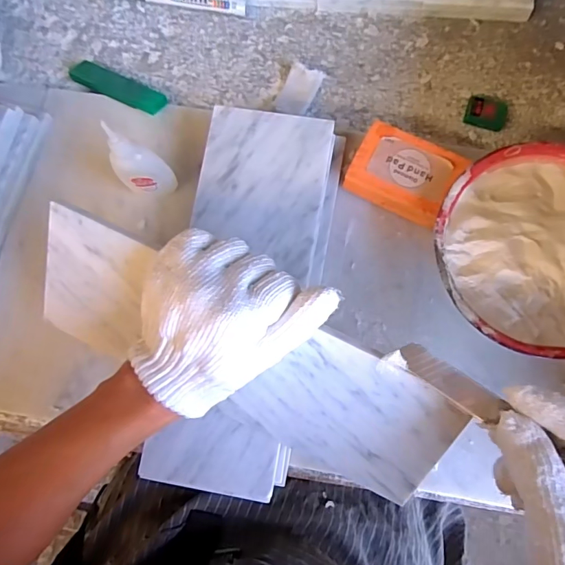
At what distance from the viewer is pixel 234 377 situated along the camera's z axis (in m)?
0.268

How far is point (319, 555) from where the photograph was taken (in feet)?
1.220

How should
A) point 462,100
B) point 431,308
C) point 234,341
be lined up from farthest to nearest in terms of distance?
1. point 462,100
2. point 431,308
3. point 234,341

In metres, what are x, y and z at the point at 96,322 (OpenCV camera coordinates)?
(-0.138, 0.031, 0.336)

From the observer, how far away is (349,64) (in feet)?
1.491

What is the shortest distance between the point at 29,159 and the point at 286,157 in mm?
245

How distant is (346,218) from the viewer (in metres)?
0.404

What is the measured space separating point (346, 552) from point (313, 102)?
42.6cm

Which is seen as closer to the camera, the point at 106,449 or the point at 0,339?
the point at 106,449

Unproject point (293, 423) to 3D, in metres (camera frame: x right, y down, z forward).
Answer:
(0.009, 0.101, 0.312)

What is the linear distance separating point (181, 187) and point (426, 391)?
28.4cm

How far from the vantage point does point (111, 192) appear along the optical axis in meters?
0.428

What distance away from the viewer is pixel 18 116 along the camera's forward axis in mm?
419

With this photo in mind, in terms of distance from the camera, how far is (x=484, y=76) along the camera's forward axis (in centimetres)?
44.2

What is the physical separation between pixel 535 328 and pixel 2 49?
0.561 m

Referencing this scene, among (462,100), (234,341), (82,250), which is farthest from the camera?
(462,100)

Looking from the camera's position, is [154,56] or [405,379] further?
[154,56]

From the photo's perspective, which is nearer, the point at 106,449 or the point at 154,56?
the point at 106,449

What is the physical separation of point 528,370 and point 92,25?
537 millimetres

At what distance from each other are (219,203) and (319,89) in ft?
0.548

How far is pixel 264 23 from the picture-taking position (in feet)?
1.553

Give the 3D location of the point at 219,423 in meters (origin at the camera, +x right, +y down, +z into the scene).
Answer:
(-0.047, 0.107, 0.332)

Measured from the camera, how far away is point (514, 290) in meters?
0.342
